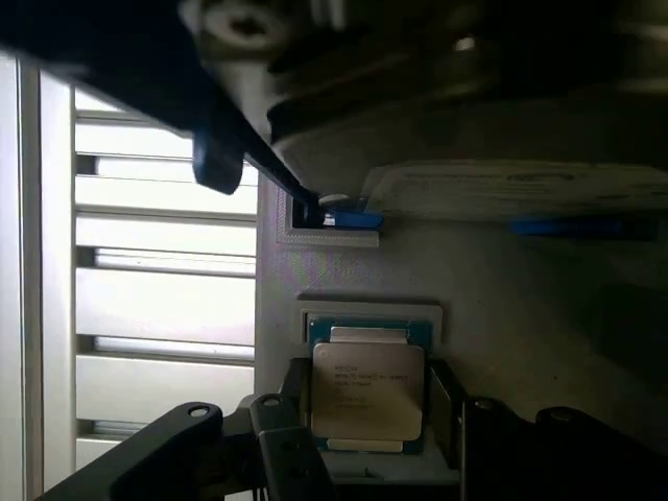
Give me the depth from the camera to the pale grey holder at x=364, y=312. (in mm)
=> 161
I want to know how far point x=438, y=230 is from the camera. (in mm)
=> 166
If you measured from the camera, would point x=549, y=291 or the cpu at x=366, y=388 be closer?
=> cpu at x=366, y=388
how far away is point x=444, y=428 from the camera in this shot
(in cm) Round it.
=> 12
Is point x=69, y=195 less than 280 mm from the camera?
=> yep
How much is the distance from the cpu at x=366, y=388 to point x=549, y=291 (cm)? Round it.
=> 9
